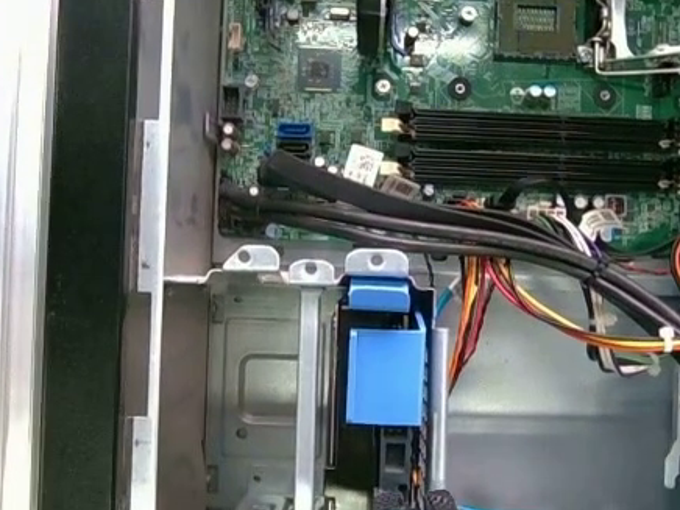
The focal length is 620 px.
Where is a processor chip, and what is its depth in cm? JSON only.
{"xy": [535, 11], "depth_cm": 31.5}
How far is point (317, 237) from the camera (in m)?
0.312
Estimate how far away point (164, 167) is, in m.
0.160
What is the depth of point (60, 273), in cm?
15.1
